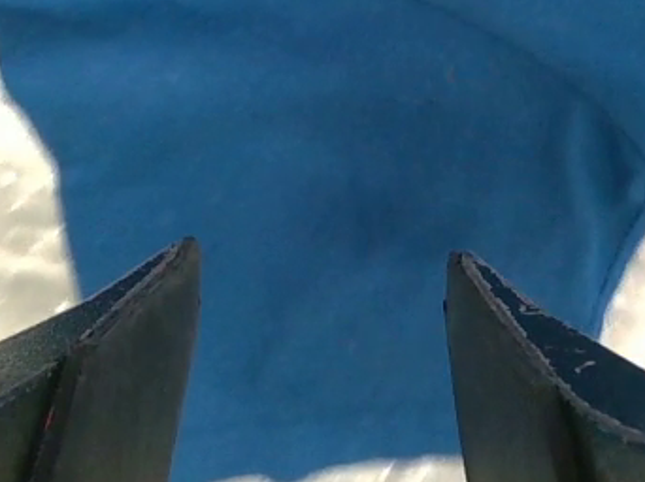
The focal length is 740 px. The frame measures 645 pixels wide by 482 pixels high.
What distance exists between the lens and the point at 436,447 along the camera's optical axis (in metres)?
0.269

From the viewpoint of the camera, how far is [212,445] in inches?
10.13

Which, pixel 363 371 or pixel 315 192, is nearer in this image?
pixel 315 192

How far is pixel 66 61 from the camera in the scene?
19.4cm

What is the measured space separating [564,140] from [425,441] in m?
0.118

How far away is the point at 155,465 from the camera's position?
0.123 m

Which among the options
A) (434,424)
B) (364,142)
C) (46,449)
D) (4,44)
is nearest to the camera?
(46,449)

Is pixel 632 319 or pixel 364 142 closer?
pixel 364 142

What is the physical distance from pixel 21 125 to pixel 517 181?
0.481ft

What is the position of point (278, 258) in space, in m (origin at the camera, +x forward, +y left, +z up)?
(0.232, 0.014, -0.005)

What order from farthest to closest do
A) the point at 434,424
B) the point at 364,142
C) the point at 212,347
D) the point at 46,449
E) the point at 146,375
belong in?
the point at 434,424
the point at 212,347
the point at 364,142
the point at 146,375
the point at 46,449

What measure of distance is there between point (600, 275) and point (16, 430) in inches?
8.26

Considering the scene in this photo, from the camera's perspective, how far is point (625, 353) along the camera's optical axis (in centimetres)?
26.3

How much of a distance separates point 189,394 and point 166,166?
80 millimetres

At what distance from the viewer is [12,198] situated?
0.216m

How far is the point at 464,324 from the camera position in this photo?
12.9 centimetres

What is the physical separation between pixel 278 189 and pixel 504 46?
0.078 meters

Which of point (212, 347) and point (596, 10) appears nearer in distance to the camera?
point (596, 10)

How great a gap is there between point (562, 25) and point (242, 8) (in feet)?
0.300

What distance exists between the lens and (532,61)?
0.689 ft

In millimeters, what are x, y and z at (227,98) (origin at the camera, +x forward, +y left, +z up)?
(205, 26, 40)

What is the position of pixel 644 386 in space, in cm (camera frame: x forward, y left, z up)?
(8.1, -3.5, -1.6)

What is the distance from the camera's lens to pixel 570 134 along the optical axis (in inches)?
8.69
